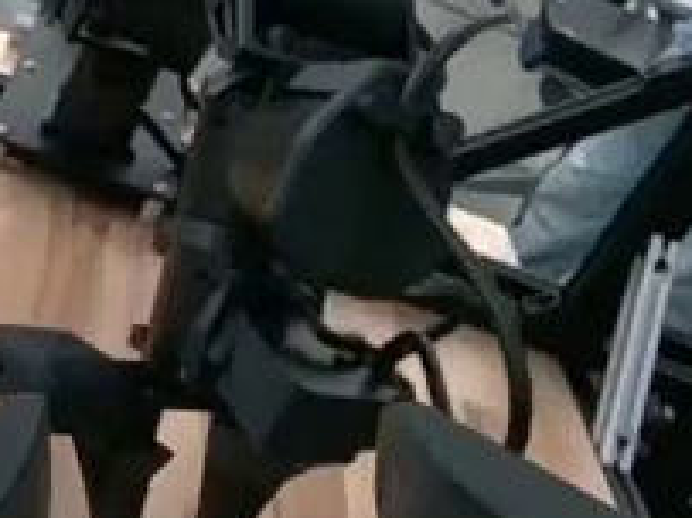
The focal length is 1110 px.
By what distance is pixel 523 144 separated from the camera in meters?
0.729

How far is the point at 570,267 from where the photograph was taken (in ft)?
2.720

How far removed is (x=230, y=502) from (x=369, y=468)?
0.493 feet

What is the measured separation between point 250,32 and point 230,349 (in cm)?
11.8

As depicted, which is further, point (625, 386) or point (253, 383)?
point (625, 386)

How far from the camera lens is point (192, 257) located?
426 millimetres

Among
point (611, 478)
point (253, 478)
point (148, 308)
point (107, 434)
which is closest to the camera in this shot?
point (107, 434)

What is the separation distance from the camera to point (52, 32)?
80.1cm

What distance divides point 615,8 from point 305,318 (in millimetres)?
2575

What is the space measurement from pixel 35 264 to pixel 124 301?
56mm

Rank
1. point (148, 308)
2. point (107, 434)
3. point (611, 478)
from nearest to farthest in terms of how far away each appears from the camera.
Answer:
point (107, 434)
point (148, 308)
point (611, 478)

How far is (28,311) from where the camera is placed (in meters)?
0.578

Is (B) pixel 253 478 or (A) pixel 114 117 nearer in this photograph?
(B) pixel 253 478

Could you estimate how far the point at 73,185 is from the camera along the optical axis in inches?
27.68

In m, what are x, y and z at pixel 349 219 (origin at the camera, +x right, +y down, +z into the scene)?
(-0.001, -0.013, 0.364)

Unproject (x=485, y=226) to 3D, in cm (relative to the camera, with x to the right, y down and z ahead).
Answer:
(10.7, -2.6, 92.9)

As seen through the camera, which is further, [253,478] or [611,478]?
[611,478]

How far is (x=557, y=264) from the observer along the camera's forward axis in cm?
85.6

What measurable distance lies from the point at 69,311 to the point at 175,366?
18.9 cm

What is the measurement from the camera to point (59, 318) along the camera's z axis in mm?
586

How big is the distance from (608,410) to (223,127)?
0.417 metres

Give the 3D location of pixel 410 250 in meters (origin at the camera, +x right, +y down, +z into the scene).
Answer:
(0.019, -0.003, 0.376)

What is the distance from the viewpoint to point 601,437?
745 mm
